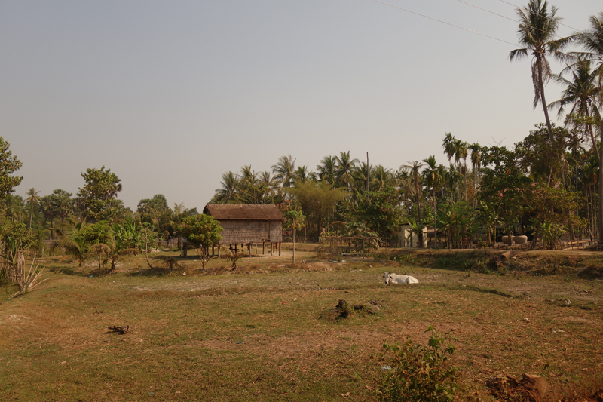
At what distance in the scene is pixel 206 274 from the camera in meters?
20.0

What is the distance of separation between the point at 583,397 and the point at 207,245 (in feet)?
64.6

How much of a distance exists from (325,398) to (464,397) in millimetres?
2009

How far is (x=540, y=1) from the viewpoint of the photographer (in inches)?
952

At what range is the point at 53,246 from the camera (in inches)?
1045

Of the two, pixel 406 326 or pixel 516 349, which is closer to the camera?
pixel 516 349

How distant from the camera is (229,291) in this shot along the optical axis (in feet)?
48.9

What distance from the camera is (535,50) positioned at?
78.7 ft

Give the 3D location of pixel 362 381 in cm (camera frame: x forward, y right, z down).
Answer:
(612, 102, 300)

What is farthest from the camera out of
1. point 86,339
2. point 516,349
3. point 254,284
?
point 254,284

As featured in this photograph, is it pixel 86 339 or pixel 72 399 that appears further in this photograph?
pixel 86 339

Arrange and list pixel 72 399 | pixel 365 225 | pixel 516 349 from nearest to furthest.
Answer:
pixel 72 399 → pixel 516 349 → pixel 365 225

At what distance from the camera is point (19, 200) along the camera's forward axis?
62.6 meters

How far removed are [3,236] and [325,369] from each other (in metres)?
17.4

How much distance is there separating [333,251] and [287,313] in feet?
51.4

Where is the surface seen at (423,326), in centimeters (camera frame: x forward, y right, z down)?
(913, 304, 312)

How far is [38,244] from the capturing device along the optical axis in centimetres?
2558

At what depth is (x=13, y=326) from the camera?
9117 mm

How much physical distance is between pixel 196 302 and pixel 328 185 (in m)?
36.5

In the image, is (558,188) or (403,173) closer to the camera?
(558,188)

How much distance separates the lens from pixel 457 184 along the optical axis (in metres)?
42.2

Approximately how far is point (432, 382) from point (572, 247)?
24.6 m

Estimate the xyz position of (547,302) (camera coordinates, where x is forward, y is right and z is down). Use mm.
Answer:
(12211, 8167, 3352)
